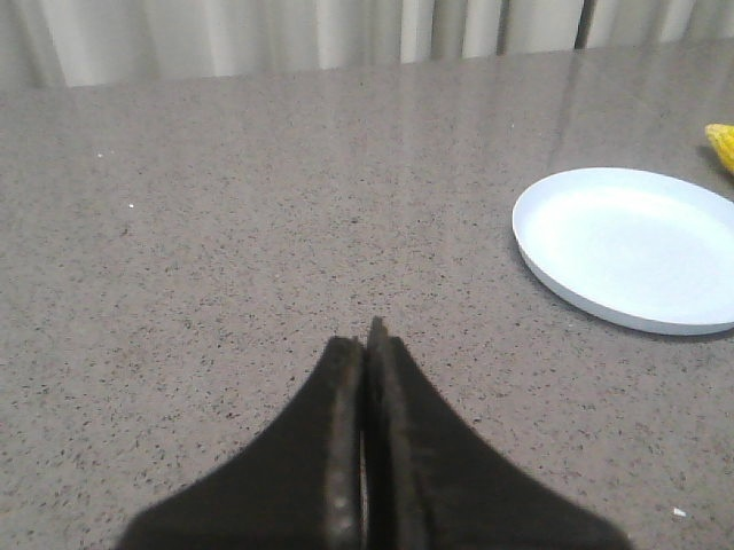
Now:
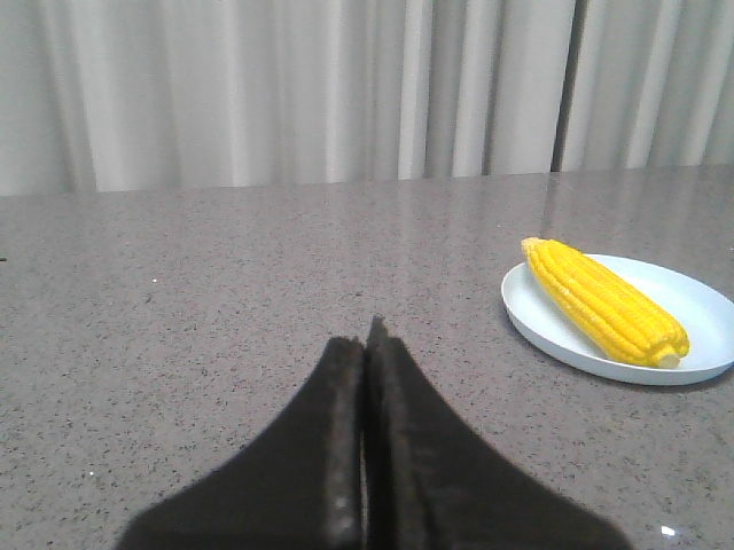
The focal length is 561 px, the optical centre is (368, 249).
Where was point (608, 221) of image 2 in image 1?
[635, 116]
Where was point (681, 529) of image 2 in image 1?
[694, 510]
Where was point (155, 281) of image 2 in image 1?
[131, 206]
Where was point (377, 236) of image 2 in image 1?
[376, 142]
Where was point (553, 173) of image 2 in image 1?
[577, 50]
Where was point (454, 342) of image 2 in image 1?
[458, 281]
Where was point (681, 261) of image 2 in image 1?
[714, 169]
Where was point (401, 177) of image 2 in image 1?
[405, 59]
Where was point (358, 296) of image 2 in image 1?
[354, 223]
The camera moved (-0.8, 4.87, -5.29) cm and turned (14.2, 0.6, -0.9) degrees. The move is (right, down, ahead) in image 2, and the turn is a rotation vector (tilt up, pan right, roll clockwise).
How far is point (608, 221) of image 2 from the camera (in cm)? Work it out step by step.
Match in image 1: (635, 116)
Lens distortion: small
Corrected for the turn = (635, 116) rotated by (-14.2, -0.6, 0.9) degrees = (622, 262)
Parallax in y = 262 - 221 = 41 px
Pixels from centre = 262 - 249 = 13 px
Depth = (focal length * move down - pixels from centre * move ahead) / parallax = (561 * 4.87 - 13 * (-5.29)) / 41 = (2732.07 - (-68.77)) / 41 = 2800.84 / 41 = 68.3 cm
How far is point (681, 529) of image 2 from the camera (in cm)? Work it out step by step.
Match in image 1: (694, 510)
Lens distortion: small
Corrected for the turn = (694, 510) rotated by (-14.2, -0.6, 0.9) degrees = (735, 709)
Parallax in y = 709 - 529 = 180 px
Pixels from centre = 709 - 249 = 460 px
Depth = (focal length * move down - pixels from centre * move ahead) / parallax = (561 * 4.87 - 460 * (-5.29)) / 180 = (2732.07 - (-2433.4)) / 180 = 5165.47 / 180 = 28.7 cm
